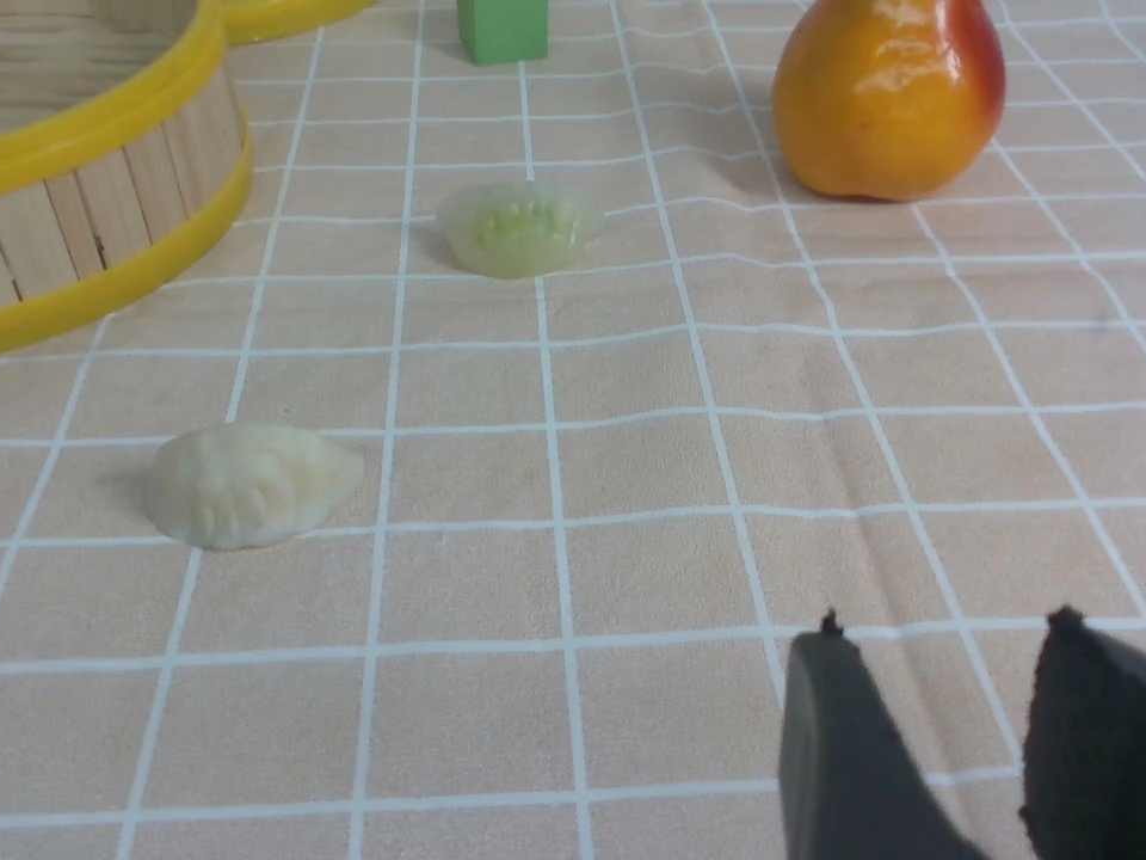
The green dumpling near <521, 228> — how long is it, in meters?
0.058 m
